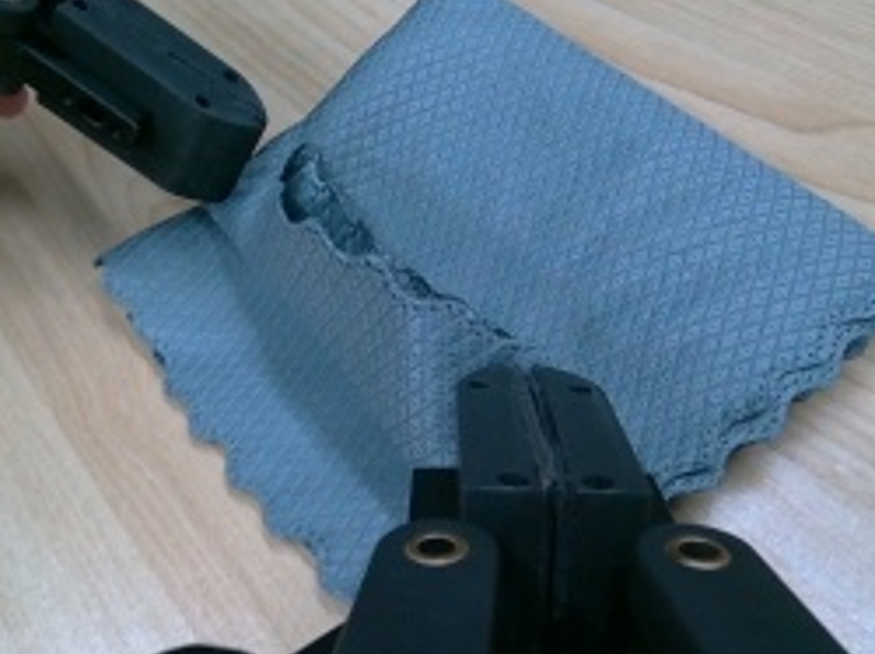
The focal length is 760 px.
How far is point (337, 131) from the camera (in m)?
0.150
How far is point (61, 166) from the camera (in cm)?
20.2
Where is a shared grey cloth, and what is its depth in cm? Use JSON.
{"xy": [495, 215], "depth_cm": 14.6}
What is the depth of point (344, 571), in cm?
11.1
